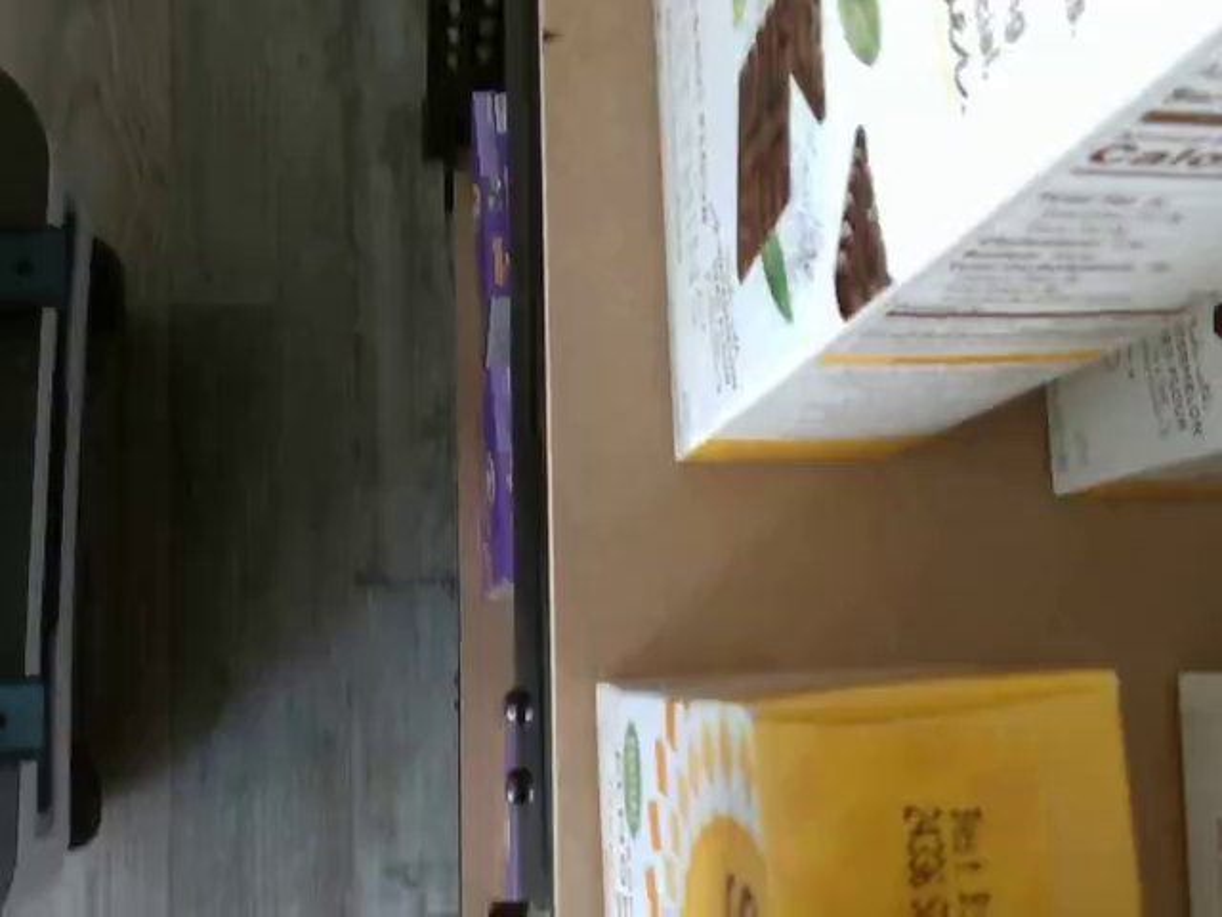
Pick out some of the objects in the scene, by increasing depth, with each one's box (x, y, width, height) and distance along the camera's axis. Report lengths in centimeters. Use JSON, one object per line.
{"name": "yellow box", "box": [598, 672, 542, 245], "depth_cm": 12.8}
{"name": "white cardboard box", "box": [655, 0, 567, 458], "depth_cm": 14.2}
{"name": "white cardboard box", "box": [1048, 306, 174, 189], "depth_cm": 24.7}
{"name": "purple box", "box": [481, 365, 33, 231], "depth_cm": 74.3}
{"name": "purple box", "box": [472, 92, 38, 210], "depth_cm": 76.1}

